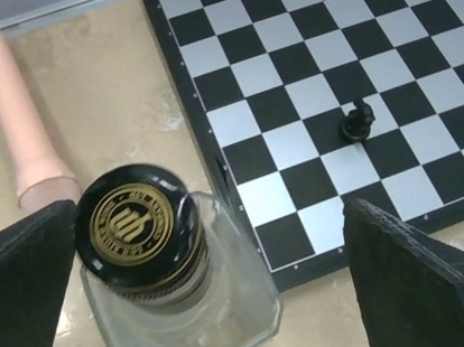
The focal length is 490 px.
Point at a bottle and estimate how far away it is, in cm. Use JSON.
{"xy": [181, 292], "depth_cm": 11.7}
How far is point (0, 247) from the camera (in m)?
0.101
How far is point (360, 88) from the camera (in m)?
0.412
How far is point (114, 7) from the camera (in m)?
0.489
